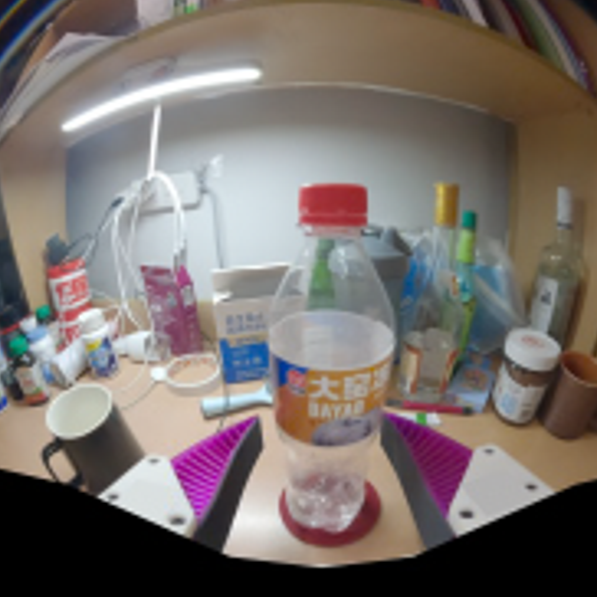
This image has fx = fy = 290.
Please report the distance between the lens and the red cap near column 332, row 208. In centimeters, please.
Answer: 11.0 centimeters, roughly.
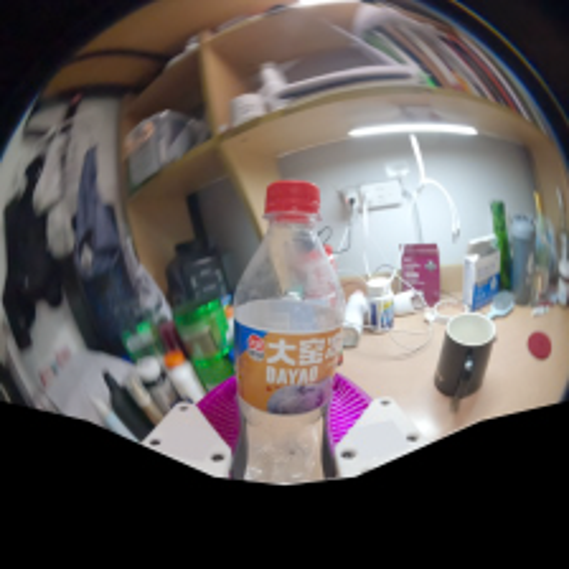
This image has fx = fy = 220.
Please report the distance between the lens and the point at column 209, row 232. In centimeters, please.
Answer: 89.8 centimeters, roughly.
